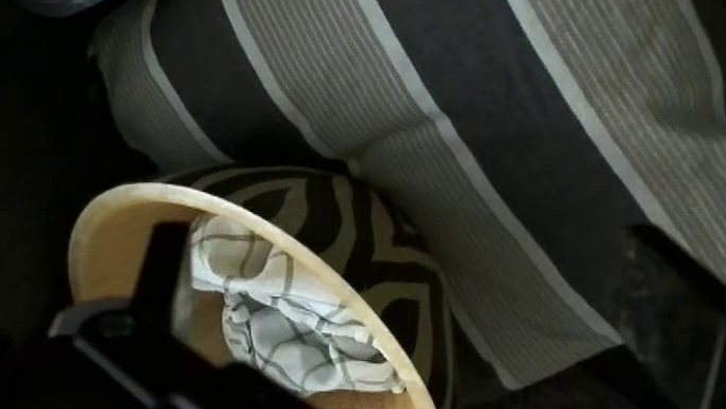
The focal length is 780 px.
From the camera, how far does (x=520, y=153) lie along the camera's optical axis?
1.680 feet

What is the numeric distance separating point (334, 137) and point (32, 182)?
0.716 feet

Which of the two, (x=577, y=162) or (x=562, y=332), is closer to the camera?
(x=577, y=162)

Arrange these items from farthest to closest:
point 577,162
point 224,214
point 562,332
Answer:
point 562,332 → point 577,162 → point 224,214

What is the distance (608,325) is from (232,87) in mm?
311

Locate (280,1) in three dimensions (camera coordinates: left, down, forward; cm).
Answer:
(5.4, -13.2, 50.0)

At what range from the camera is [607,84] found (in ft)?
1.59

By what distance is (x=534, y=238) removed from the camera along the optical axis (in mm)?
544

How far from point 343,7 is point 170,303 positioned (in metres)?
0.40

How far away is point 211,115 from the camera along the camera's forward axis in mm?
555

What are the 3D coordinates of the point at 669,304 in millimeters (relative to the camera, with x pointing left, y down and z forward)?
(-53, 17, 148)

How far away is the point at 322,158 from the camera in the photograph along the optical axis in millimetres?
548

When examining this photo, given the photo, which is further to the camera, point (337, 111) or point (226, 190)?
point (337, 111)

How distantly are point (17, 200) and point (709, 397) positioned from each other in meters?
0.49

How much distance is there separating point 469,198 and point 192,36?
0.722 feet

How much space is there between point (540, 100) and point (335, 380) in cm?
24.3

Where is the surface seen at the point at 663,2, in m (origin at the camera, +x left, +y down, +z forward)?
(-0.173, -0.118, 0.480)

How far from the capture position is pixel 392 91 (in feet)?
1.66

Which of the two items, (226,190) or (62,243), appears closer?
(226,190)

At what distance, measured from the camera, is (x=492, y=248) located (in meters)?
0.56

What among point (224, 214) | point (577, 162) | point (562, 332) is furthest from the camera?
point (562, 332)

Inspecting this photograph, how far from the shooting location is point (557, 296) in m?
0.57

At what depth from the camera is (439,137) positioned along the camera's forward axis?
0.52m
